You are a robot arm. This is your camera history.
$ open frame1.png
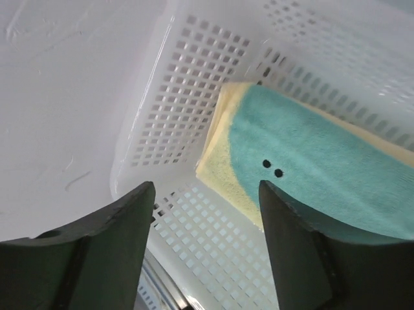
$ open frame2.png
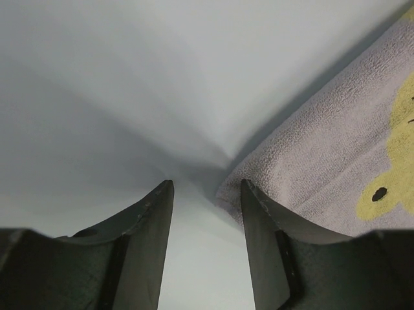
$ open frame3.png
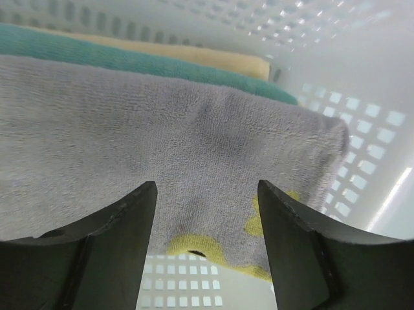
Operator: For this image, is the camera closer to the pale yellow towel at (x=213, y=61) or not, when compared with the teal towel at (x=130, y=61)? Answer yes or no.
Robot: no
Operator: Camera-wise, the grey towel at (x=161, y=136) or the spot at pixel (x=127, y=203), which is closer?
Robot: the spot at pixel (x=127, y=203)
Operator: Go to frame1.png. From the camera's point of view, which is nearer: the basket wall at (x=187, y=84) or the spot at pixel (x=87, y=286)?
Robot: the spot at pixel (x=87, y=286)
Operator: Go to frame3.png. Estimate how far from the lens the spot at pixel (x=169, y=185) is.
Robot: 163 mm
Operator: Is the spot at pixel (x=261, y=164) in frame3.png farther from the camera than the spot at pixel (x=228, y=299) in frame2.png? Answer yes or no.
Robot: no
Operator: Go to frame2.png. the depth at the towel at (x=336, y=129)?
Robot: 168 mm
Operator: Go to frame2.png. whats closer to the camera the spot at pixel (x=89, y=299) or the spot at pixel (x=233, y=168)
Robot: the spot at pixel (x=89, y=299)
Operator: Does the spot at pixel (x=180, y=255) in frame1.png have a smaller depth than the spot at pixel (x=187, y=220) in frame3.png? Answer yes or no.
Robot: no
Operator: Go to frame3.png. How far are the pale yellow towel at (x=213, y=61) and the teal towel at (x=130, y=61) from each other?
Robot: 57 mm
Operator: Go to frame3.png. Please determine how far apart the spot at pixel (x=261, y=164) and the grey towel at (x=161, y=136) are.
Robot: 64 mm
